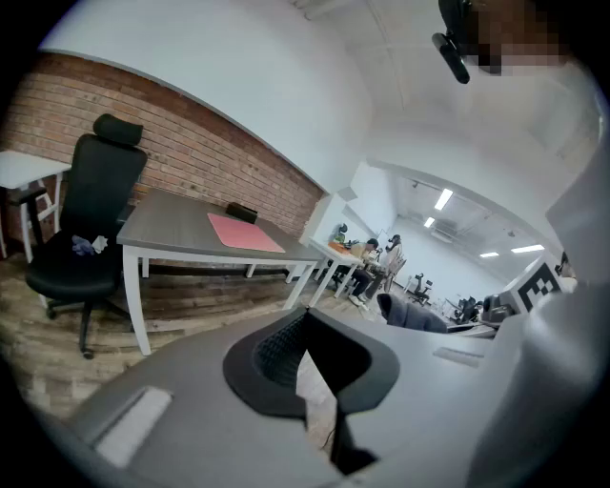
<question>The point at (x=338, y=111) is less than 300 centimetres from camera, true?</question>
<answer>yes</answer>
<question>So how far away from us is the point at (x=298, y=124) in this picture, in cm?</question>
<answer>112.4</answer>
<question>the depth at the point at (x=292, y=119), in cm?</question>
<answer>105.9</answer>
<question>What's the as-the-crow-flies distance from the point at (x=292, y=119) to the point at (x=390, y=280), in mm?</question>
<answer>3054</answer>
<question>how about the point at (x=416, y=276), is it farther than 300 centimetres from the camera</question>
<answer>yes</answer>
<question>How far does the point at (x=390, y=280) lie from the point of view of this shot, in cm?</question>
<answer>259.9</answer>
